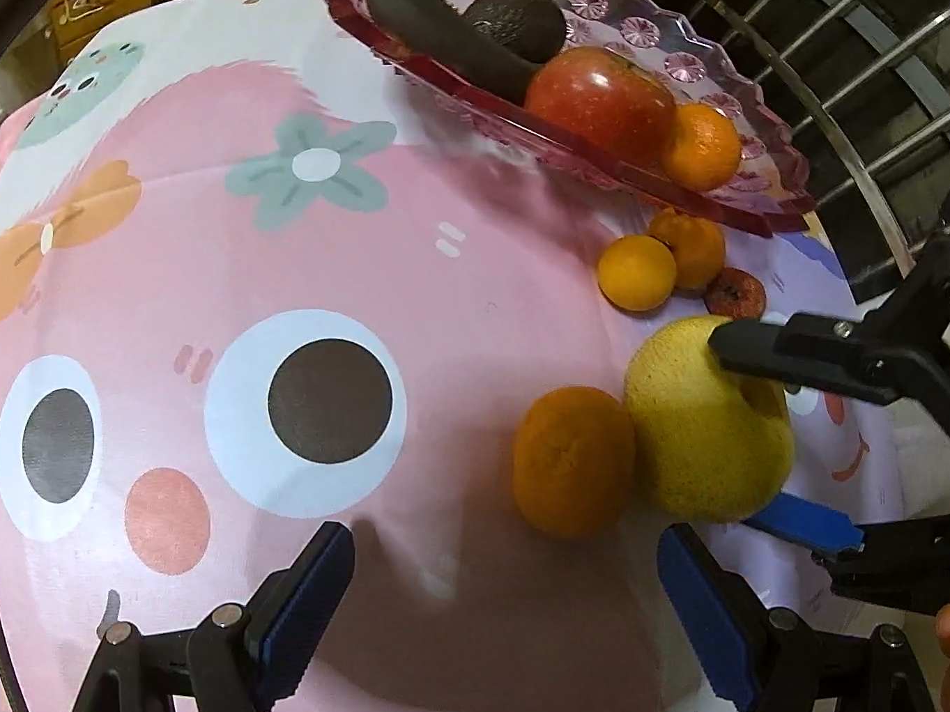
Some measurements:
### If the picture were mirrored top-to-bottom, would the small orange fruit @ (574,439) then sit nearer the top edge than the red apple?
yes

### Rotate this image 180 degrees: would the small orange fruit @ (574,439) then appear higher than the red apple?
yes

